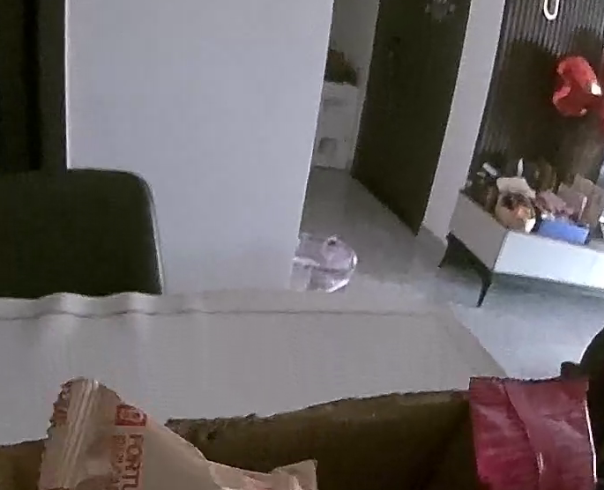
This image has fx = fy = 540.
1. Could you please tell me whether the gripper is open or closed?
It can't be clearly seen here
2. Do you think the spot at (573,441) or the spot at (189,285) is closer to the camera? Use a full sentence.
Of the spot at (573,441) and the spot at (189,285), the shallower in depth is the spot at (573,441).
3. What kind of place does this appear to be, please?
A room in a home
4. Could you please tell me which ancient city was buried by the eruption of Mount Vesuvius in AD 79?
Pompeii was buried by the eruption of Mount Vesuvius in AD 79, as was nearby Herculaneum.
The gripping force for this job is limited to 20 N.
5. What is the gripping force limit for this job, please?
20 N
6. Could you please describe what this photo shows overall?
The photo looks across the inside of a home, with an open cardboard box holding wrapped items close to the camera. Behind it are a white surface and a dark chair back by a pale wall. Farther off there is a dark door and a low white cabinet with assorted items on top, with something shiny and red above it.
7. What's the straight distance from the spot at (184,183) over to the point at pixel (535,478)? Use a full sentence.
The actual distance between the spot at (184,183) and the point at pixel (535,478) is close to 1.23 m.
